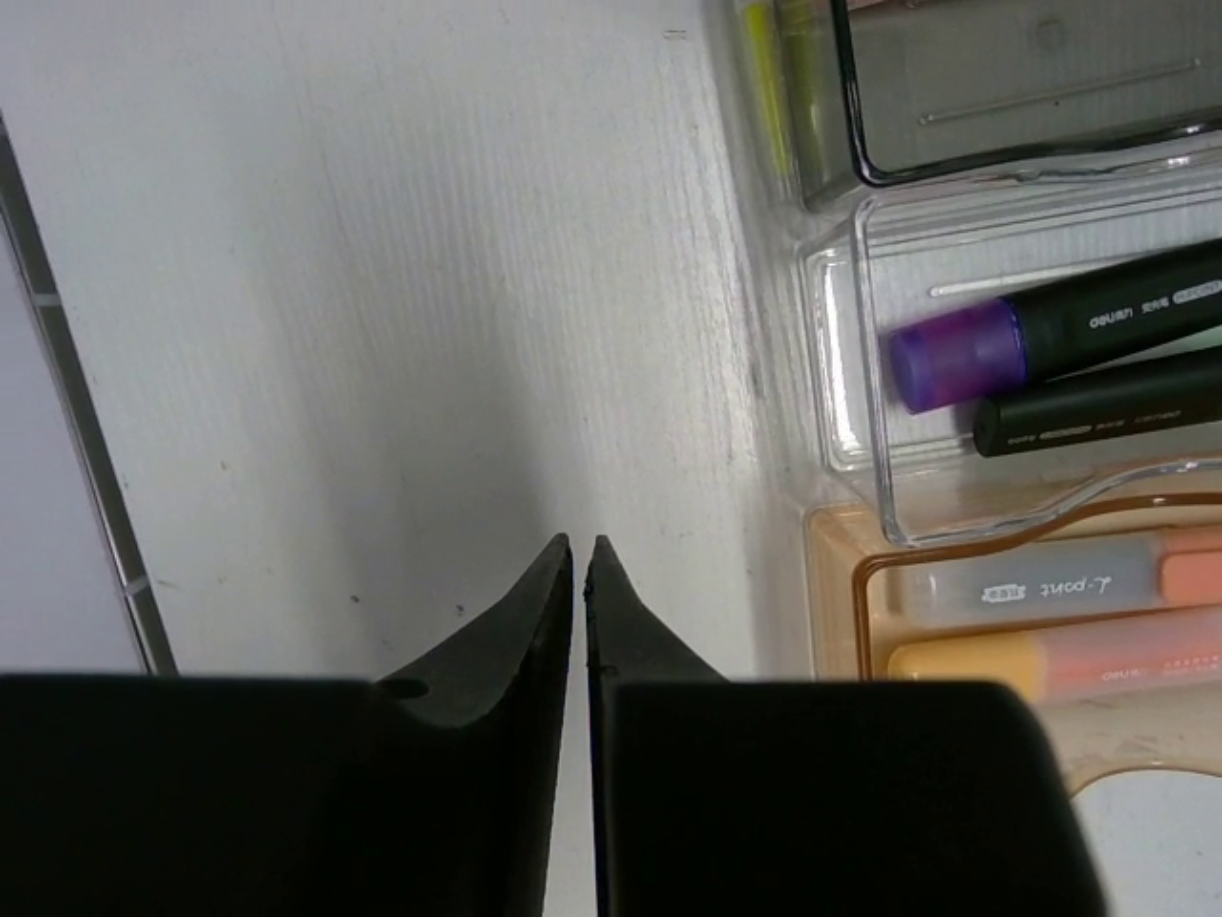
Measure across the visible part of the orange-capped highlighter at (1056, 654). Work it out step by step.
True size ≈ 2.2 cm
Edges: (1053, 627), (1062, 699)
Size in pixels = √((1062 − 1053)² + (699 − 627)²) = 73 px
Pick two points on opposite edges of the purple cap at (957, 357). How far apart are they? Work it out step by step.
True size ≈ 2.5 cm
Edges: (947, 314), (968, 400)
Size in pixels = √((968 − 947)² + (400 − 314)²) = 89 px
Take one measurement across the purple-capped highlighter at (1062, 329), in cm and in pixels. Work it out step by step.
True size ≈ 2.6 cm
Edges: (1050, 284), (1074, 371)
Size in pixels = √((1074 − 1050)² + (371 − 284)²) = 90 px
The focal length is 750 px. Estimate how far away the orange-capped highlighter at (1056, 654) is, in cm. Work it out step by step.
Depth = focal length × true size ÷ size in pixels = 750 × 2.2 ÷ 73 = 22.6 cm
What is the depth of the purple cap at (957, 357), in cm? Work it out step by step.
Depth = focal length × true size ÷ size in pixels = 750 × 2.5 ÷ 89 = 21.1 cm
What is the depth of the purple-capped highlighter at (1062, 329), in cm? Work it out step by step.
Depth = focal length × true size ÷ size in pixels = 750 × 2.6 ÷ 90 = 21.7 cm
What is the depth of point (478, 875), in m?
0.060
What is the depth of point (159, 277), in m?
0.230
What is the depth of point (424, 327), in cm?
23.1
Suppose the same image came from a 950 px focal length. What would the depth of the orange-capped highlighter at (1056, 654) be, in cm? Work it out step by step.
Depth = focal length × true size ÷ size in pixels = 950 × 2.2 ÷ 73 = 28.6 cm
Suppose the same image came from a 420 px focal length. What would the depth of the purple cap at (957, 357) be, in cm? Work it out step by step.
Depth = focal length × true size ÷ size in pixels = 420 × 2.5 ÷ 89 = 11.8 cm
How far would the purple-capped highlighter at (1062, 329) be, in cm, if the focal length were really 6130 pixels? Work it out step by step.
Depth = focal length × true size ÷ size in pixels = 6130 × 2.6 ÷ 90 = 177.1 cm
